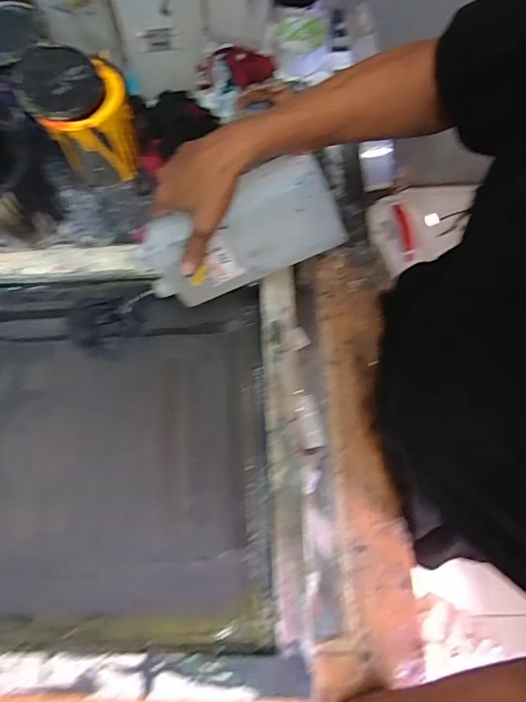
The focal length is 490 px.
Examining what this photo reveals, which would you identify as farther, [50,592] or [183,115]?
[183,115]

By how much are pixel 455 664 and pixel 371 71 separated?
0.681m

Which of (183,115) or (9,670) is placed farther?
(183,115)

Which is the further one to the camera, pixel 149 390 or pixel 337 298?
pixel 337 298

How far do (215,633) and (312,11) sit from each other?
839 mm

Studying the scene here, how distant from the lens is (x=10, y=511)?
566 mm

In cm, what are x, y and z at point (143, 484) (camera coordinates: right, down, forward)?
(-13.7, 14.8, 57.2)

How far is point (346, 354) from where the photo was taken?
0.653 meters

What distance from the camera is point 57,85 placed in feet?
1.780

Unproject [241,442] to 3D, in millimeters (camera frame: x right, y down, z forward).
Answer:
(-26, 101, 583)

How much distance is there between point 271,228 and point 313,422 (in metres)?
0.263

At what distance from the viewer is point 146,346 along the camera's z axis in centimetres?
57.5

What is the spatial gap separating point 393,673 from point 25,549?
0.416 metres

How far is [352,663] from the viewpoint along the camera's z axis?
0.581 m

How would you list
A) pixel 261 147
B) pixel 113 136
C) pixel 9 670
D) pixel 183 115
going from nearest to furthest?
pixel 261 147 < pixel 9 670 < pixel 113 136 < pixel 183 115

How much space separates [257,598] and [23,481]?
0.949 ft

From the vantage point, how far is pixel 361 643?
0.586 m

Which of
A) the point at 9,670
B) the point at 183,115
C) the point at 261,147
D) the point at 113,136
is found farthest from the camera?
the point at 183,115

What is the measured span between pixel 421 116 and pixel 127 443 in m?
0.466

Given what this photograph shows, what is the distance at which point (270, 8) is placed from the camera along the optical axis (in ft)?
2.238

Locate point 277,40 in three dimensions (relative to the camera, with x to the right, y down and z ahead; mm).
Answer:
(23, -498, 734)

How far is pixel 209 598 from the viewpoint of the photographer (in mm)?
554

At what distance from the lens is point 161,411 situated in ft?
1.914
